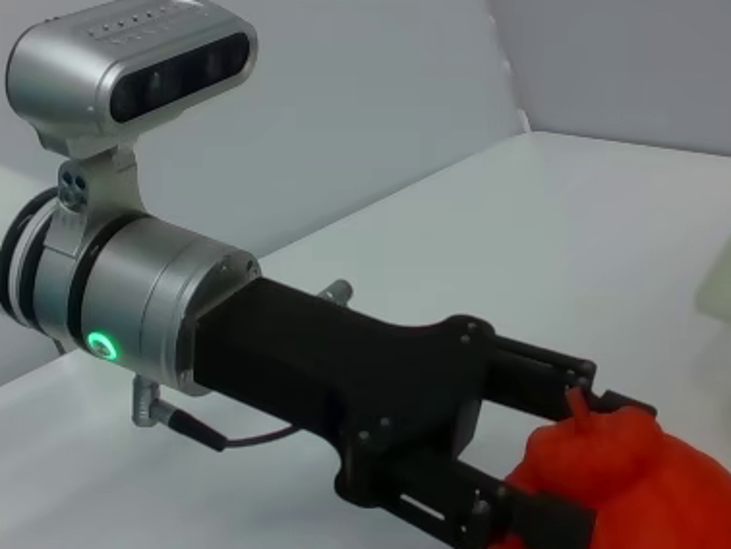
Looking through the camera, the spot at (180,352) is about 0.401 m away.
The image puts the spot at (401,93) at a depth of 0.892 m.
Between the spot at (685,107) and the spot at (482,530), the greater distance from the camera belongs to the spot at (685,107).
The depth of the spot at (497,258) is 0.712 m.
